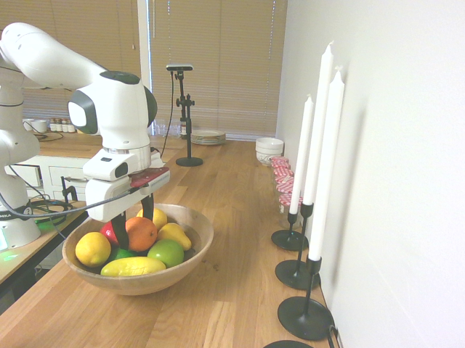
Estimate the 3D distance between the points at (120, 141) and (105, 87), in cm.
9.5
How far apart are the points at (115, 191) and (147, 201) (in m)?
0.114
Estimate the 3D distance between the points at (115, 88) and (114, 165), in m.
0.132
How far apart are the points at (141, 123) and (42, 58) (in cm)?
31.4
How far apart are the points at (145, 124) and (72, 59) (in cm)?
29.0
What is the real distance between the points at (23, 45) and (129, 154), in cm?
37.9
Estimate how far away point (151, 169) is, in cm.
61.7
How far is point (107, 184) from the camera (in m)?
0.493
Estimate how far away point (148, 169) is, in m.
0.604
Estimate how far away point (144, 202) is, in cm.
63.3
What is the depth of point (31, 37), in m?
0.633
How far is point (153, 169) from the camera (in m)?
0.624
